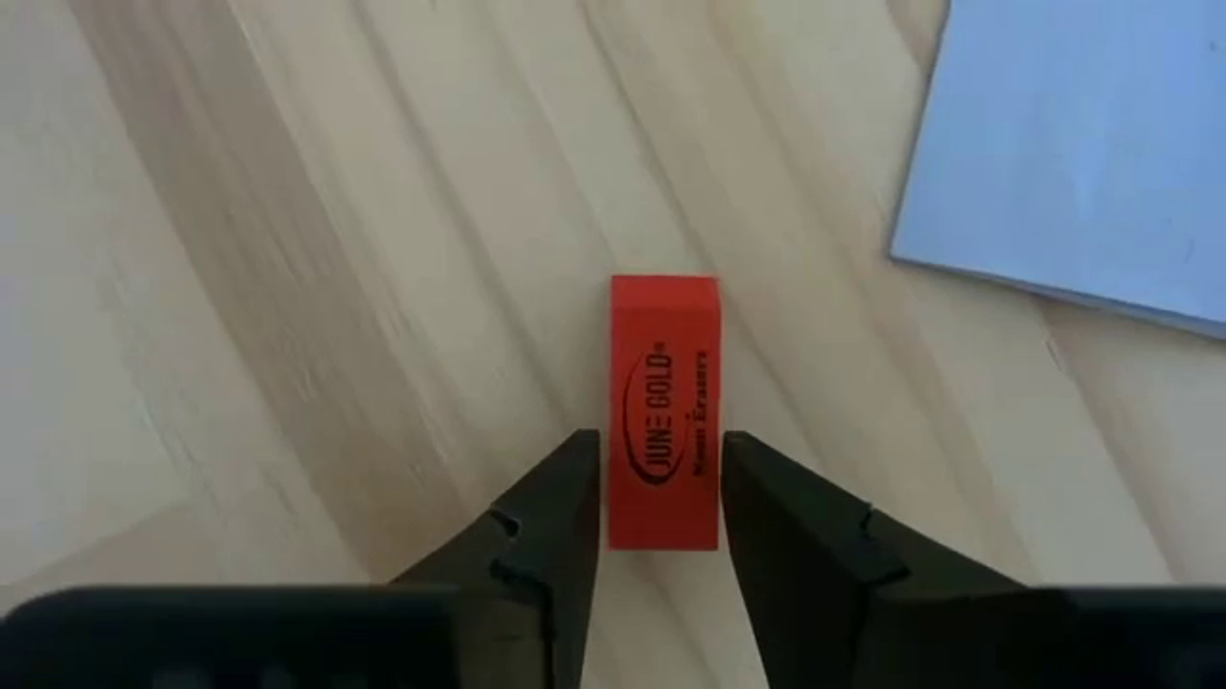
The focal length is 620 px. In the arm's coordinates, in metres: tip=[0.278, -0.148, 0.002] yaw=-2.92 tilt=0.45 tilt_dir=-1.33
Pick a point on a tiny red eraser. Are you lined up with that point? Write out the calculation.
Tiny red eraser: at (665, 383)
Spot straight below the gripper: (667, 454)
Gap right in the image ≈ 0.000 m
Gap up in the image ≈ 0.012 m
Image right, in the arm's axes = (cos(yaw), sin(yaw)) = (cos(-2.92), sin(-2.92)) = (-0.976, -0.220)
Image up, in the arm's axes = (-sin(yaw), cos(yaw)) = (0.220, -0.976)
Move = gap right · image right + gap up · image up = 0.000 · (-0.976, -0.220) + 0.012 · (0.220, -0.976) = (0.003, -0.012) m
New position = tip + move = (0.278, -0.148) + (0.003, -0.012) = (0.281, -0.160) m
Length of the move = √(0.003² + (-0.012)²) = 0.012 m
Lined up (within 0.02 m)? 0.012 < 0.02, so yes
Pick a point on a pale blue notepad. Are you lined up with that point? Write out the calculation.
Pale blue notepad: at (1092, 154)
Spot straight below the gripper: (667, 454)
Gap right in the image ≈ 0.090 m
Gap up in the image ≈ 0.061 m
Image right, in the arm's axes = (cos(yaw), sin(yaw)) = (cos(-2.92), sin(-2.92)) = (-0.976, -0.220)
Image up, in the arm's axes = (-sin(yaw), cos(yaw)) = (0.220, -0.976)
Move = gap right · image right + gap up · image up = 0.090 · (-0.976, -0.220) + 0.061 · (0.220, -0.976) = (-0.074, -0.079) m
New position = tip + move = (0.278, -0.148) + (-0.074, -0.079) = (0.204, -0.227) m
Length of the move = √((-0.074)² + (-0.079)²) = 0.108 m
Lined up (within 0.02 m)? 0.108 ≥ 0.02, so no
